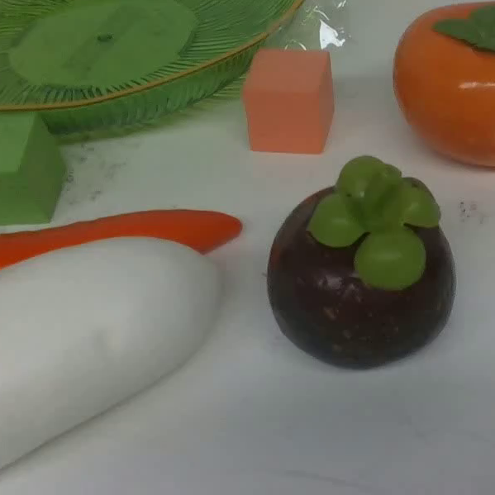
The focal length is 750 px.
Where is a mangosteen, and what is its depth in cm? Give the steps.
Pixel: (359, 273)
Endpoints: (288, 339), (439, 208)
Span in the image = √((439 − 288)² + (339 − 208)²) = 200 px
Physical span ≈ 6.4 cm
Distance from the camera = focal length × physical span ÷ span in the image = 750 × 6.4 ÷ 200 = 24.0 cm
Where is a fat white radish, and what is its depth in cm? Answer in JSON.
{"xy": [11, 357], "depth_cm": 21.2}
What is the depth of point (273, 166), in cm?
34.0
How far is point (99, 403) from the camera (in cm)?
23.1
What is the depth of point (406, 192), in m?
0.232
